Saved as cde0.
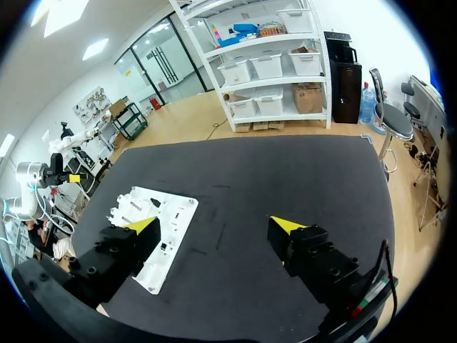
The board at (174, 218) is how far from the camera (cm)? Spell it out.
Thirty-one centimetres
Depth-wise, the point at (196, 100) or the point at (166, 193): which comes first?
The point at (166, 193)
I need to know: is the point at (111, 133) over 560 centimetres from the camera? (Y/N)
N
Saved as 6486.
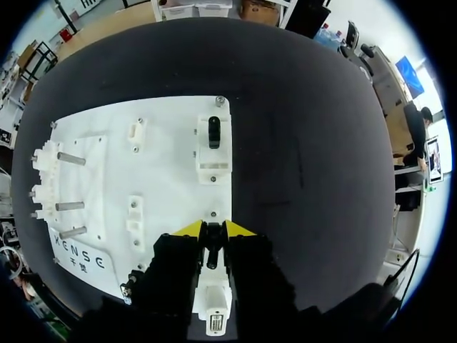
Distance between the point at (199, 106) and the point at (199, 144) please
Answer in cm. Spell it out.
Five centimetres
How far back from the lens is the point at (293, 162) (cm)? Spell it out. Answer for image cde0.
Thirty-three centimetres
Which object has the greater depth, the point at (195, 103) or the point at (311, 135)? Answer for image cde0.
The point at (195, 103)
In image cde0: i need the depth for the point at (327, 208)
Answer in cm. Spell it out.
Twenty-three centimetres
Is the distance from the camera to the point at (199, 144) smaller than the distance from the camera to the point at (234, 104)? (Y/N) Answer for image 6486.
Y
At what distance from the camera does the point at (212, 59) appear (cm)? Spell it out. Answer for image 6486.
Seventeen centimetres
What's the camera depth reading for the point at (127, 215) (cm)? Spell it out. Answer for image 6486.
Thirteen centimetres
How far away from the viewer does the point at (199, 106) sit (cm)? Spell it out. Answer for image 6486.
Fifteen centimetres
